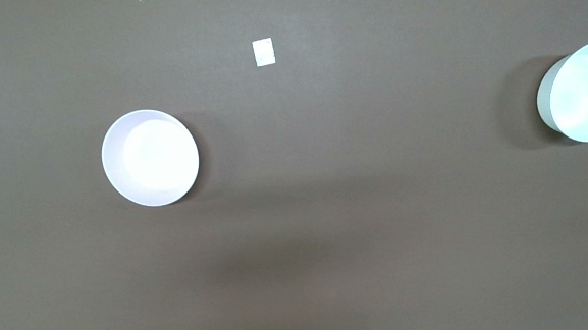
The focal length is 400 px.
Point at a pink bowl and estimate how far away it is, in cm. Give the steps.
Position in the image: (150, 158)
Edges: (102, 158), (199, 158)
Size in pixels = 199 − 102 = 97 px
True size ≈ 12.3 cm
Depth = focal length × true size ÷ size in pixels = 400 × 12.3 ÷ 97 = 50.7 cm
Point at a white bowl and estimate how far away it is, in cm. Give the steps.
Position in the image: (572, 92)
Edges: (566, 55), (566, 138)
Size in pixels = 138 − 55 = 83 px
True size ≈ 9.8 cm
Depth = focal length × true size ÷ size in pixels = 400 × 9.8 ÷ 83 = 47.2 cm
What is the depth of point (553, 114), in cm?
48.8
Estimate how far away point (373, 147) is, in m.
0.529
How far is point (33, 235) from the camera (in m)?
0.560
